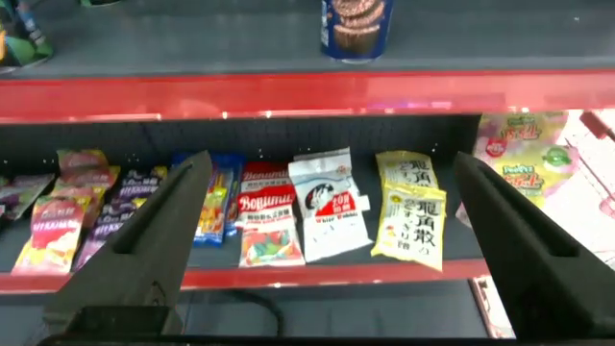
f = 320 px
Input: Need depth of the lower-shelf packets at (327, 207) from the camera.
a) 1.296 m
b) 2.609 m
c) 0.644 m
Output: c
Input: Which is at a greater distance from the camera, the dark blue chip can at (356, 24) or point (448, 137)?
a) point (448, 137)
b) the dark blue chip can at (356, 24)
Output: a
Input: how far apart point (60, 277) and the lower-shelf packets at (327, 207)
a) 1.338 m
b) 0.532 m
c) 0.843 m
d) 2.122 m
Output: b
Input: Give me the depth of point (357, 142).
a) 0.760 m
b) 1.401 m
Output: a
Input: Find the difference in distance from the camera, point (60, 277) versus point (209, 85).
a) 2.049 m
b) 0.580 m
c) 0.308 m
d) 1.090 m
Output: c
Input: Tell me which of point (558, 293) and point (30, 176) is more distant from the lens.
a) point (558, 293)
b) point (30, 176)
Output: b
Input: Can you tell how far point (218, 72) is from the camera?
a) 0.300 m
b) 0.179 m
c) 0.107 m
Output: a
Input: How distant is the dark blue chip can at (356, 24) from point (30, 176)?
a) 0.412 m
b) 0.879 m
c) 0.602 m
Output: b
